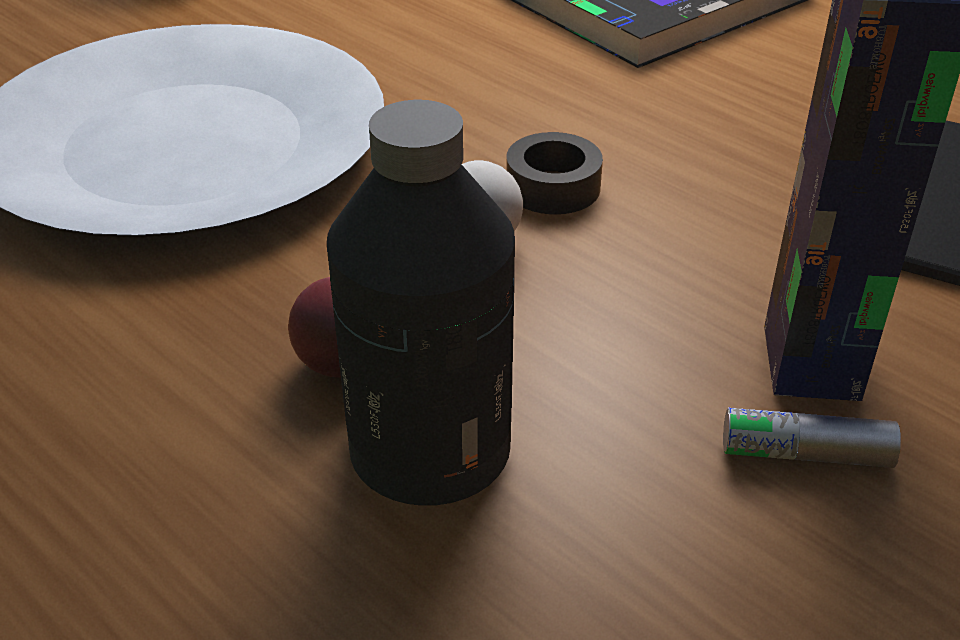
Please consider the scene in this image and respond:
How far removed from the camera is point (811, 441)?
0.433m

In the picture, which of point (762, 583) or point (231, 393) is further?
point (231, 393)

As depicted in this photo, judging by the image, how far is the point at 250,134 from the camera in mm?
630

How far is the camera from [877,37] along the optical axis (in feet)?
1.208

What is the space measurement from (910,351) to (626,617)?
196mm

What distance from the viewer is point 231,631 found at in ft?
1.264

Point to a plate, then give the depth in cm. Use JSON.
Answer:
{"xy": [180, 128], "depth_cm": 63.6}

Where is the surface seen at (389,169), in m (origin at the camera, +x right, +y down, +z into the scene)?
(-0.029, -0.047, 0.355)

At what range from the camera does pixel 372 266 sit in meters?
0.365

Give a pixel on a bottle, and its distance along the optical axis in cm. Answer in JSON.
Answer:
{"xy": [424, 313], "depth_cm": 36.7}

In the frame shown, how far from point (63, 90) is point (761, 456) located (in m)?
0.451

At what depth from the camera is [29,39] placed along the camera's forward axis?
2.397 ft

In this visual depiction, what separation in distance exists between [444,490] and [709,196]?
24.8 cm

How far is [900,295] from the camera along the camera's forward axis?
525 millimetres

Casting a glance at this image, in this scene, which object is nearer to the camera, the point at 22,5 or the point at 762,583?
the point at 762,583

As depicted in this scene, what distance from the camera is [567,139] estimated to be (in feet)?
1.957

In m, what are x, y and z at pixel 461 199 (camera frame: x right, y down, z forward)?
(-0.006, -0.039, 0.365)

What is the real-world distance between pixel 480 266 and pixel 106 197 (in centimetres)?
29.2

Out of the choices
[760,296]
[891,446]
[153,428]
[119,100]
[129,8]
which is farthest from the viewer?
[129,8]
